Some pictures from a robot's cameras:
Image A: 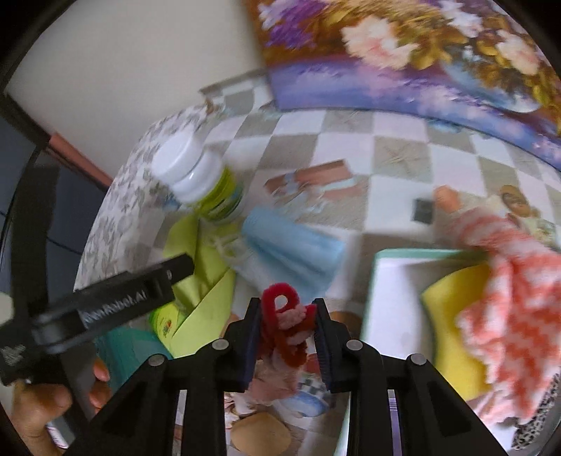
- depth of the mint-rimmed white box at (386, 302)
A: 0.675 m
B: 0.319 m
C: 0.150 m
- C
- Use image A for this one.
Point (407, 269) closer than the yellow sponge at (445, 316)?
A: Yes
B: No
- B
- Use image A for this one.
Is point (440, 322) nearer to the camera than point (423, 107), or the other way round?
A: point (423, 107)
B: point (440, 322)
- B
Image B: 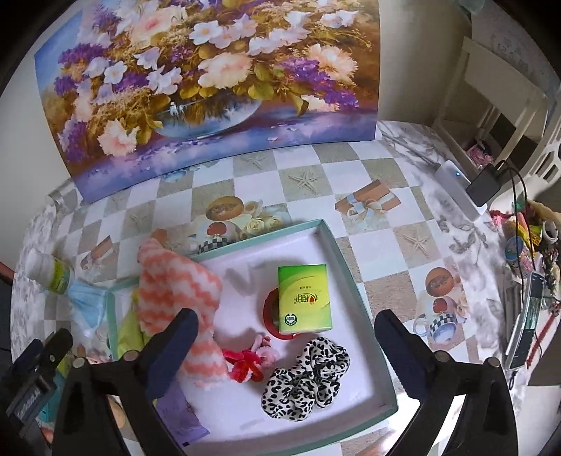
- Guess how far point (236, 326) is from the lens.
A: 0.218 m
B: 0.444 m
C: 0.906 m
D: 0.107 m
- A
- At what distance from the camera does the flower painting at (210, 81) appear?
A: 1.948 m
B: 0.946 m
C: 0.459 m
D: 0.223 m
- D
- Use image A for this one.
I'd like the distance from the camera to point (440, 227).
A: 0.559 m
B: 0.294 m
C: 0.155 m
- C
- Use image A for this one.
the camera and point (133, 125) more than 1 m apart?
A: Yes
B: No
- B
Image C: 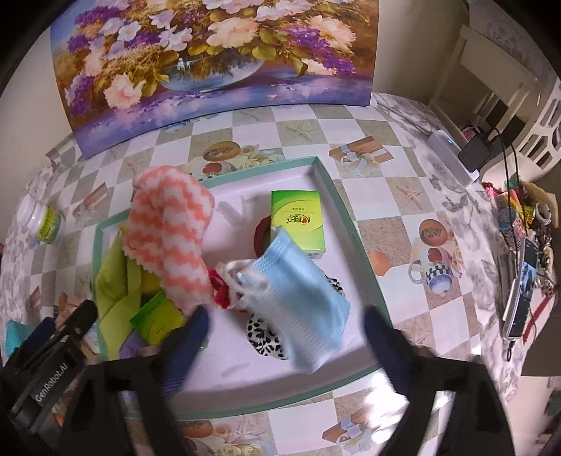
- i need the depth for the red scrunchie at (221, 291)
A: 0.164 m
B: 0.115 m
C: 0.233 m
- A
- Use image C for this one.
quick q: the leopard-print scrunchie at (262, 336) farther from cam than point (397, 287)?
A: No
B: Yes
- A
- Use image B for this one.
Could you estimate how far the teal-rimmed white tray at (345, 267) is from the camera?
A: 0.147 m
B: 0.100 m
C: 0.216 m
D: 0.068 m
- C
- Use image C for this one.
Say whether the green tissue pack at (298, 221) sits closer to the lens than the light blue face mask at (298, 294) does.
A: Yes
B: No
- B
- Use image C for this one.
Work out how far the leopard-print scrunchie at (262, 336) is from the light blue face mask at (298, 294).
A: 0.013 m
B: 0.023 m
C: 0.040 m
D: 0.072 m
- C
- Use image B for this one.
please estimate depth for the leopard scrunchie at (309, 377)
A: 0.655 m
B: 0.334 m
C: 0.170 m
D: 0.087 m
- C
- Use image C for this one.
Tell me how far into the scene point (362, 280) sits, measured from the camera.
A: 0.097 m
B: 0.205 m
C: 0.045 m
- B
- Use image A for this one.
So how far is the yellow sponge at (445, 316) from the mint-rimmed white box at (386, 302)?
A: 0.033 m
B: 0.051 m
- B
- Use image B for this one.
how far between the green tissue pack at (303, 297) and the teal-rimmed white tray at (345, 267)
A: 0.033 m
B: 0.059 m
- B
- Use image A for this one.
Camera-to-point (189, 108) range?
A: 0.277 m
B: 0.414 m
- B
